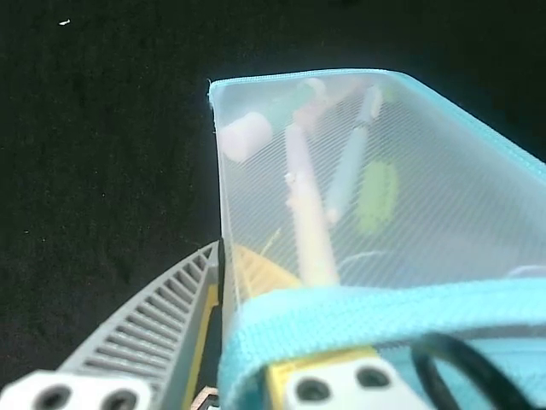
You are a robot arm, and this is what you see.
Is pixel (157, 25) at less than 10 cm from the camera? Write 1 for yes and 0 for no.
0
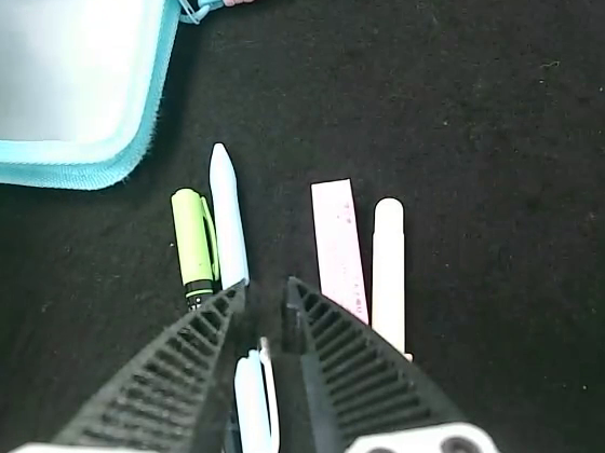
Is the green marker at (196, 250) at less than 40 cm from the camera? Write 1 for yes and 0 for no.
1
